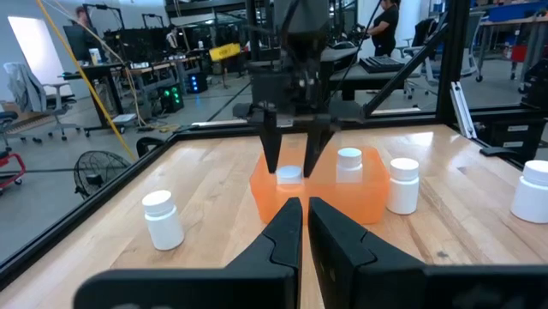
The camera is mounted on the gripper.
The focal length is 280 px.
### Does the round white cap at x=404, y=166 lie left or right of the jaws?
Right.

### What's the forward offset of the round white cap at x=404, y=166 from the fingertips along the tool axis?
24.5 cm.

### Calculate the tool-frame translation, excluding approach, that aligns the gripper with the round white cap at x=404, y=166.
15.9 cm right; 8.2 cm down.

